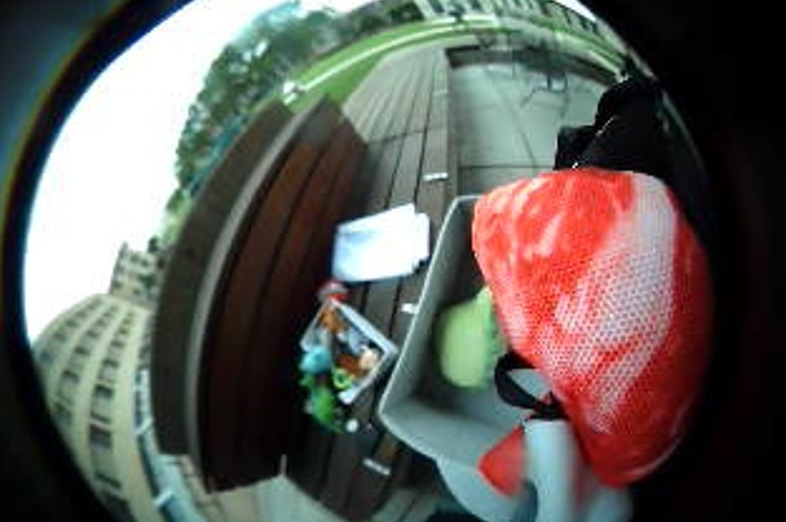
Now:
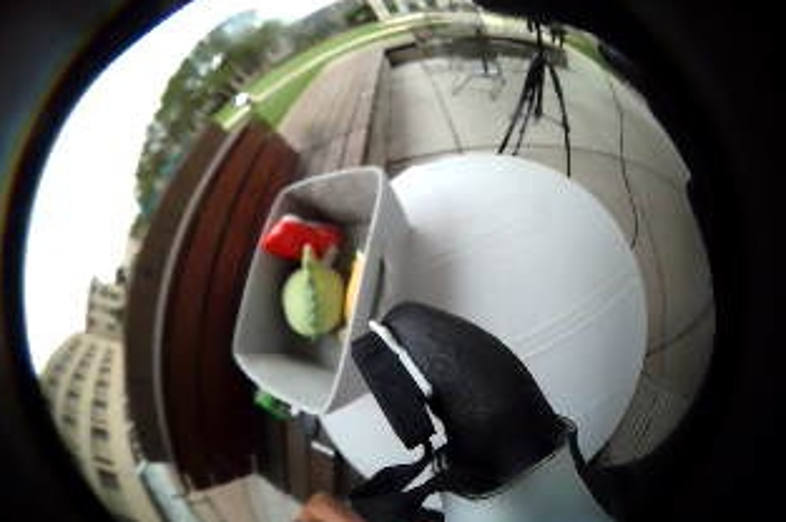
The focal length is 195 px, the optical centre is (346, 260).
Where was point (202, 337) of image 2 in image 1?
[252, 339]
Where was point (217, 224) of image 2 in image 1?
[279, 214]
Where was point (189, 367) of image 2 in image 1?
[234, 371]
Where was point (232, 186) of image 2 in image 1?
[297, 173]
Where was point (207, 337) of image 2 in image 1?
[257, 339]
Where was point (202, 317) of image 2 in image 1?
[254, 317]
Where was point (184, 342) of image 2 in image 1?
[231, 344]
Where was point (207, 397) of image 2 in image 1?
[249, 403]
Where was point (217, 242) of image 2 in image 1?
[278, 234]
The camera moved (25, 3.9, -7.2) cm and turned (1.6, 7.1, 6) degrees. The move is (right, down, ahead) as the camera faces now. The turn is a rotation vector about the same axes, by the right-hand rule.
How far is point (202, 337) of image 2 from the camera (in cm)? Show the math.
In image 1: (252, 339)
Lens distortion: too large to triangulate
Depth by eye ~ 79.8 cm
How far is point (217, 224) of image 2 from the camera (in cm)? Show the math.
In image 1: (279, 214)
Lens distortion: too large to triangulate
Depth by eye ~ 92.3 cm
